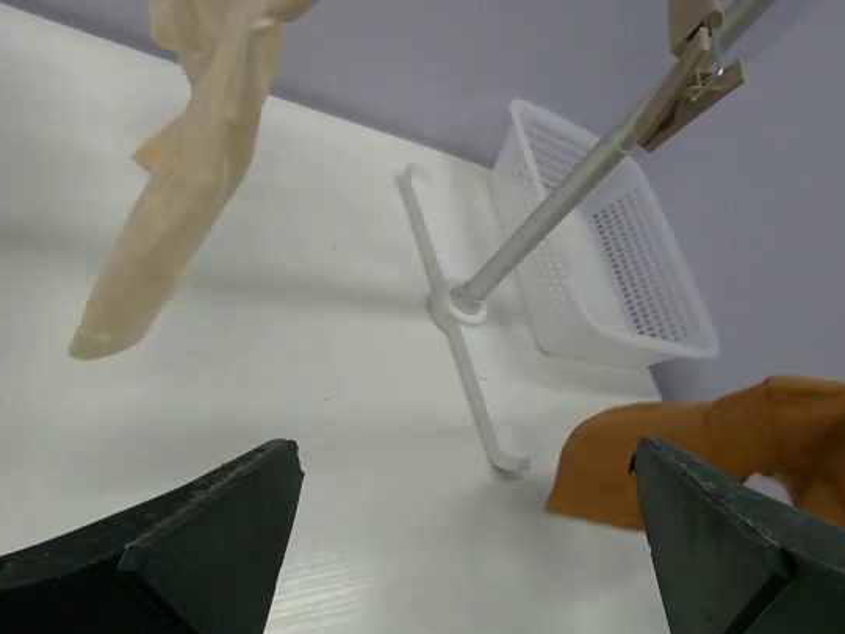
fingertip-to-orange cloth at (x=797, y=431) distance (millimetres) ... 288
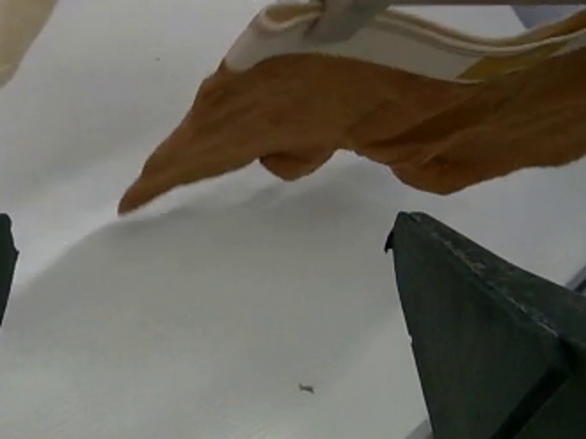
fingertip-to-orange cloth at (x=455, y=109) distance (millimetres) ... 247
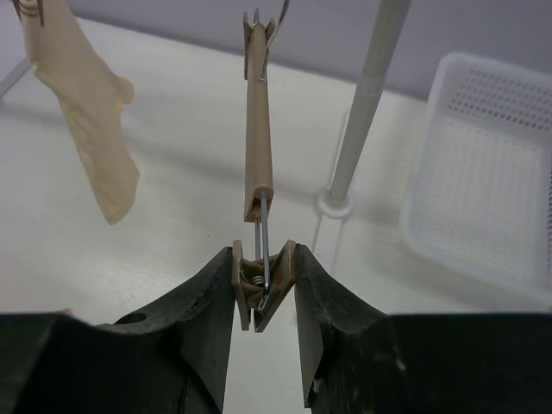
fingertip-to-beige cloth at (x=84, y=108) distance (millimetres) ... 210
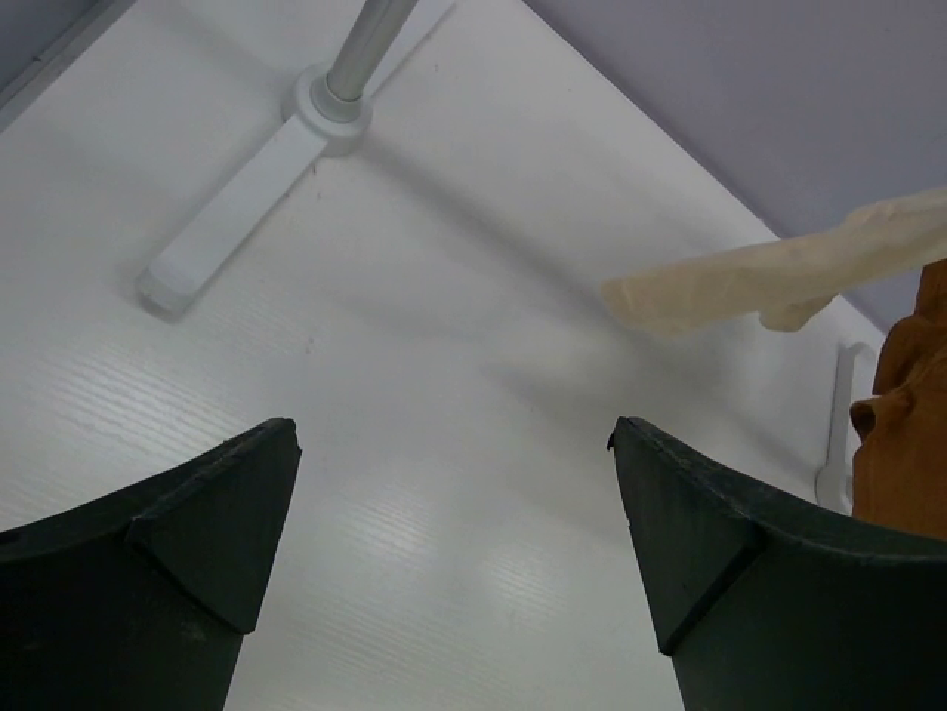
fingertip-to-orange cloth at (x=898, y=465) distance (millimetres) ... 339
